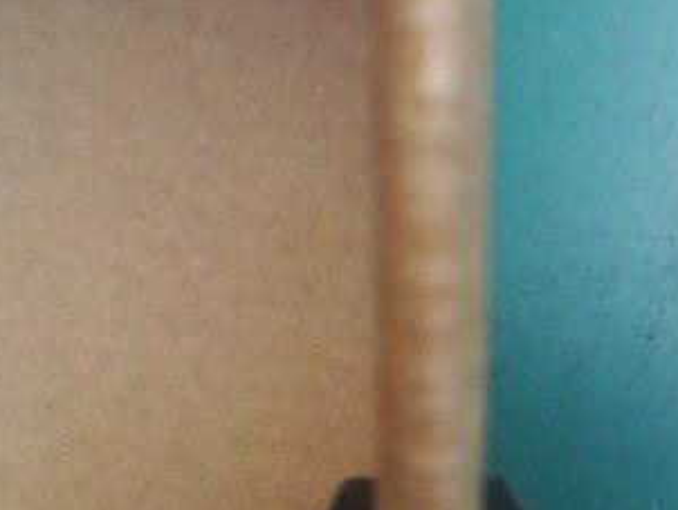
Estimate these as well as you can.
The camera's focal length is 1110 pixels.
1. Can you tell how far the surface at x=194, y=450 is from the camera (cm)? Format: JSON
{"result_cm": 17.8}
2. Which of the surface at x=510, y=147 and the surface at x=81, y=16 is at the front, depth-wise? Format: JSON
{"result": "surface at x=81, y=16"}
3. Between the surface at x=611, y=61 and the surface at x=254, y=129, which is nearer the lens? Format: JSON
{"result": "surface at x=254, y=129"}
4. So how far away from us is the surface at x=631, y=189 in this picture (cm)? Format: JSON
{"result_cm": 36.5}
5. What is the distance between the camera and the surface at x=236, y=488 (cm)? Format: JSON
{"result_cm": 17.8}
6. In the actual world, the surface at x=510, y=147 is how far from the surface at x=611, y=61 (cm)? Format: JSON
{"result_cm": 4.5}
